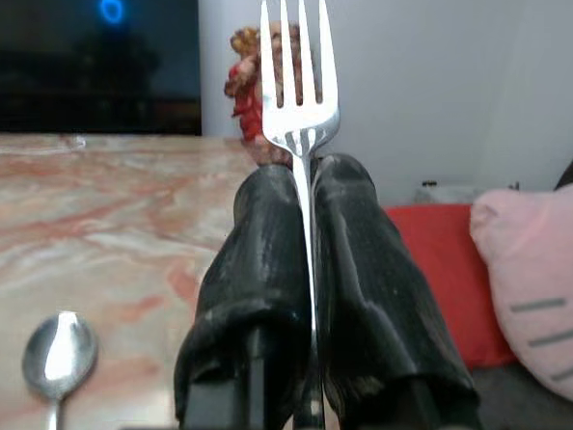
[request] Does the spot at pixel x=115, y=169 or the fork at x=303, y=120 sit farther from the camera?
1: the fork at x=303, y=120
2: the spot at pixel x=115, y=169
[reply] 2
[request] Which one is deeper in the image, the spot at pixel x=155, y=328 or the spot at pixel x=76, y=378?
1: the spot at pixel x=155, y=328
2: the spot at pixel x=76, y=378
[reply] 1
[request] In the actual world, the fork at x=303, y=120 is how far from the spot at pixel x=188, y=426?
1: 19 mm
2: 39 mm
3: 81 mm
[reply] 3
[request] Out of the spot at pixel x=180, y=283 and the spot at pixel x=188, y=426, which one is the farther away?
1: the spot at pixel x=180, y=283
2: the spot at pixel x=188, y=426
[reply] 1
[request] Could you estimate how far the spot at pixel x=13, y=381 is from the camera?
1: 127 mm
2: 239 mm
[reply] 2
